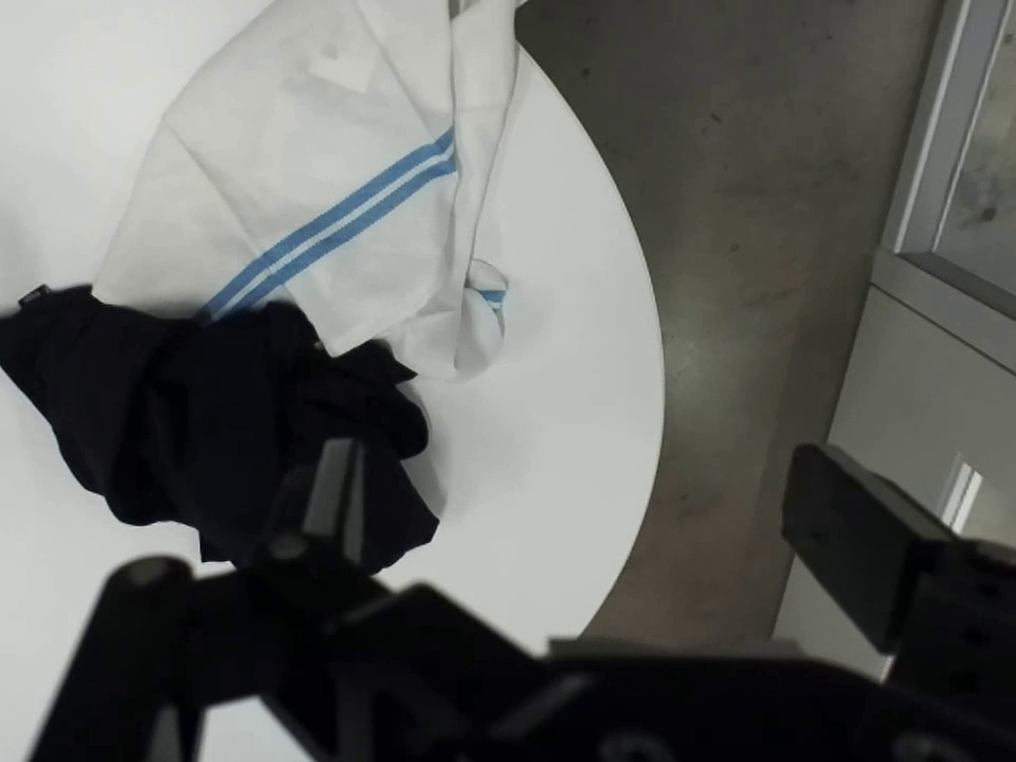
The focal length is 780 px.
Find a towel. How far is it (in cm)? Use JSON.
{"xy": [308, 202], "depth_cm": 52.3}
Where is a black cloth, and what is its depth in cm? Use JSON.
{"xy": [191, 409], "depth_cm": 53.9}
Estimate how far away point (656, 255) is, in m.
1.193
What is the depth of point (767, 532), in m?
1.456
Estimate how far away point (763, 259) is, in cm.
120.3
